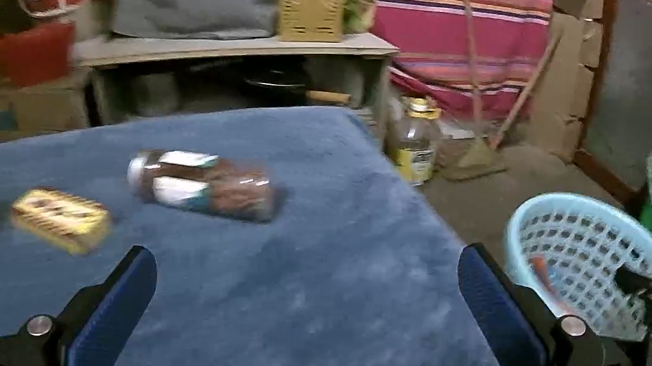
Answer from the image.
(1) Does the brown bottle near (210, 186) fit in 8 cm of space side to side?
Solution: yep
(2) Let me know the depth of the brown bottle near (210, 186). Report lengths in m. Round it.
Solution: 0.35
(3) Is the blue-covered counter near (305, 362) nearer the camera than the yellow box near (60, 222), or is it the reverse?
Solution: blue-covered counter
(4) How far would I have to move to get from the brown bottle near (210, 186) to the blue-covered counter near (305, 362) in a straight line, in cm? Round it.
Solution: 19
